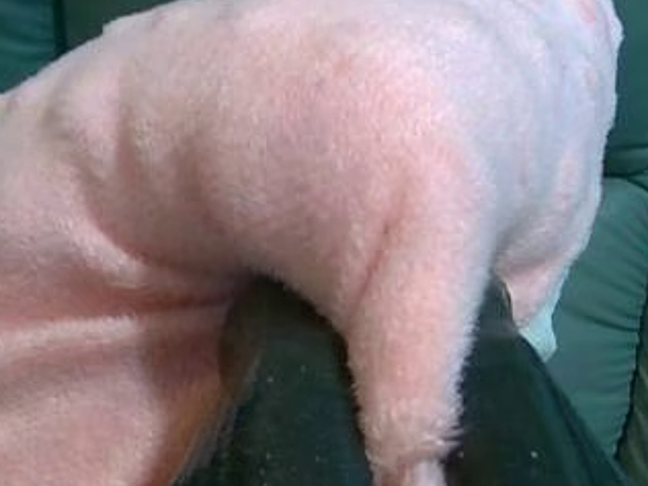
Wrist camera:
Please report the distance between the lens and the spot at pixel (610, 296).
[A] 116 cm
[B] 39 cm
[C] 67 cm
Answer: [C] 67 cm
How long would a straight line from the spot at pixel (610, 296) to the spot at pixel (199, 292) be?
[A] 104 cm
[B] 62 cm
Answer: [B] 62 cm
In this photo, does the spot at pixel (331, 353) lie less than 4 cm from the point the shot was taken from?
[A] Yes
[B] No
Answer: [B] No
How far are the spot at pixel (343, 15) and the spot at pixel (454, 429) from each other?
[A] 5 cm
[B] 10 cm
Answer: [A] 5 cm
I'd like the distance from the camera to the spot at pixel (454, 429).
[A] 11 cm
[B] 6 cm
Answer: [B] 6 cm
